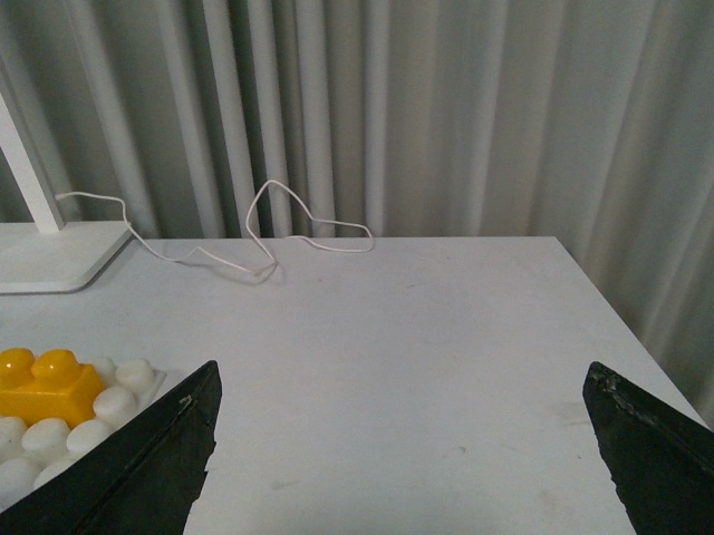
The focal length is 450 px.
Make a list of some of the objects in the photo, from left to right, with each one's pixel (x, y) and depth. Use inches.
1. white stand: [31, 261], 20.4 in
2. yellow toy brick: [51, 385], 11.6 in

